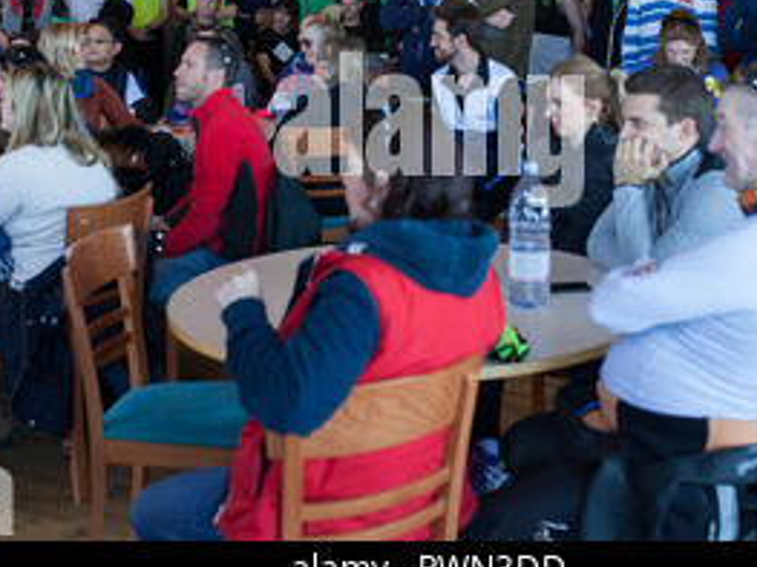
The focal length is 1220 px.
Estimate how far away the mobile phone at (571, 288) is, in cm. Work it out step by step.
Opposite edges: (550, 289), (591, 287)
Physical size across the view ≈ 10.7 cm
Size in pixels = √((591 - 550)² + (289 - 287)²) = 41 px
Depth = focal length · physical size / size in pixels = 1220 · 10.7 / 41 = 318.4 cm
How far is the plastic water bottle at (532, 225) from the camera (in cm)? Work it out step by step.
Opposite edges: (529, 162), (529, 308)
Physical size across the view ≈ 36.4 cm
Size in pixels = 308 - 162 = 146 px
Depth = focal length · physical size / size in pixels = 1220 · 36.4 / 146 = 304.2 cm
